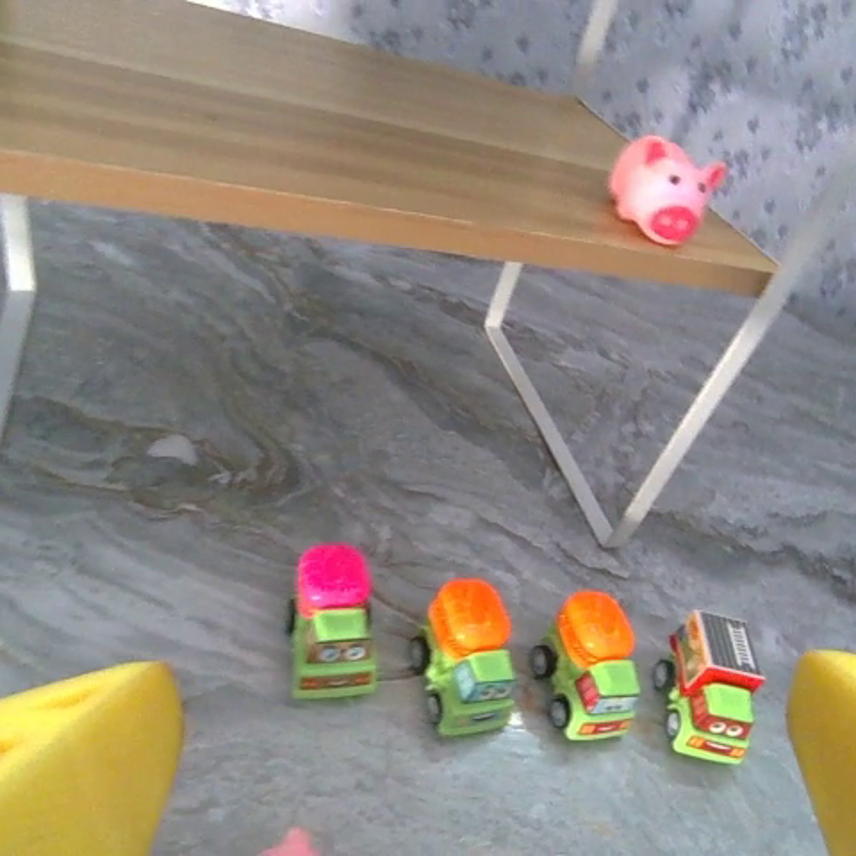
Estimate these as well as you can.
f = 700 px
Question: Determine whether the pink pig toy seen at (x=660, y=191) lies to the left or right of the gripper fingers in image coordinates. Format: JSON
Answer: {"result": "right"}

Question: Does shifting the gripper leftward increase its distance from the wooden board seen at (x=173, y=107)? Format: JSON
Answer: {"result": false}

